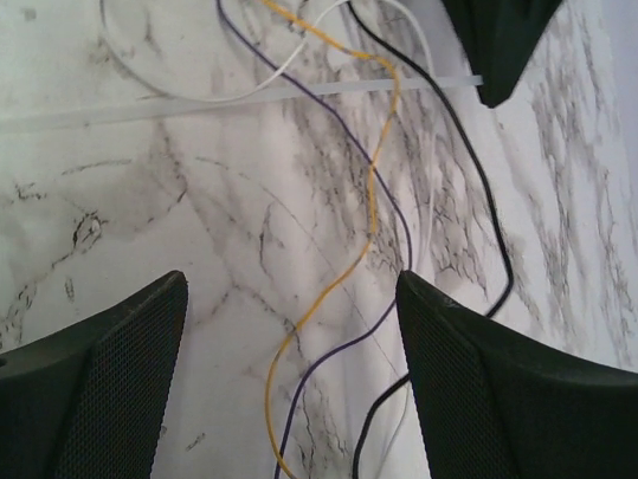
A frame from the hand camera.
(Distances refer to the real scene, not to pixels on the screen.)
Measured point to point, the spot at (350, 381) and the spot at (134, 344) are 0.136 meters apart.
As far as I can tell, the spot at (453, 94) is 0.301 meters from the camera.
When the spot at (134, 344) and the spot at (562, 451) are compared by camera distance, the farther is the spot at (134, 344).
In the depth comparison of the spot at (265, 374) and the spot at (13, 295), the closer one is the spot at (13, 295).
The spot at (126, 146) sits 0.158 meters from the camera.
